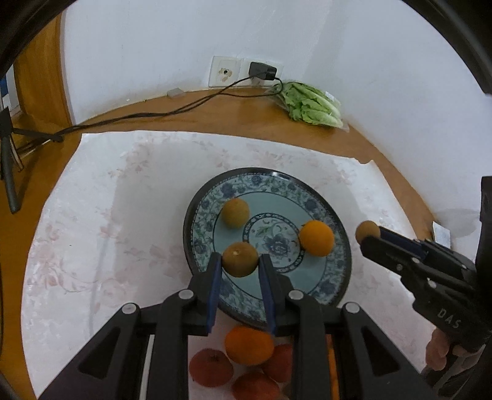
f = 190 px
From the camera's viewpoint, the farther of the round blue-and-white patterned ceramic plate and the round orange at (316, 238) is the round blue-and-white patterned ceramic plate.
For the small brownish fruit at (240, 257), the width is 2.3 cm.
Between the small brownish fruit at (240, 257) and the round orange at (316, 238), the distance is 9.2 cm.
